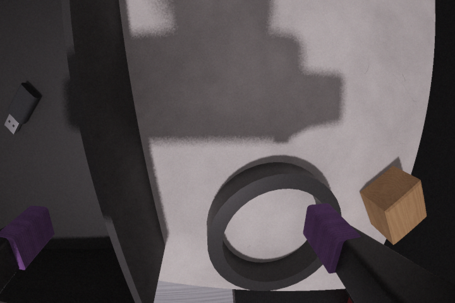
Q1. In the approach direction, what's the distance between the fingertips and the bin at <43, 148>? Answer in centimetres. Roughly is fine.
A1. 8 centimetres along the approach axis.

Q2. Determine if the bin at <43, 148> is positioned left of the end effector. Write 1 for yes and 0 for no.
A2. 1

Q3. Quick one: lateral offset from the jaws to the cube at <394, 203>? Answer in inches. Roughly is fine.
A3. About 6 inches right.

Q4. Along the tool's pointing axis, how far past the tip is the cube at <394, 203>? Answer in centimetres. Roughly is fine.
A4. About 4 centimetres along the axis.

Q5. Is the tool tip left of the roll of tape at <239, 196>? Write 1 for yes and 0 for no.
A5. 1

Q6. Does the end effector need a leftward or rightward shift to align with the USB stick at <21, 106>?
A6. Pretty sure it's left.

